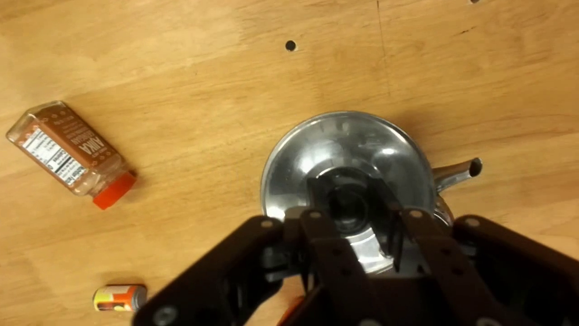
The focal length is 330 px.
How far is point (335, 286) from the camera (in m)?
0.082
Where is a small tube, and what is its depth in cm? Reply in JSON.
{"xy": [118, 298], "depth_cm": 39.6}
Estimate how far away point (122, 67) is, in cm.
31.0
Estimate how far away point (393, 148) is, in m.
0.174
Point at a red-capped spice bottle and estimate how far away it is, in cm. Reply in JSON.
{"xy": [72, 147], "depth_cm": 30.1}
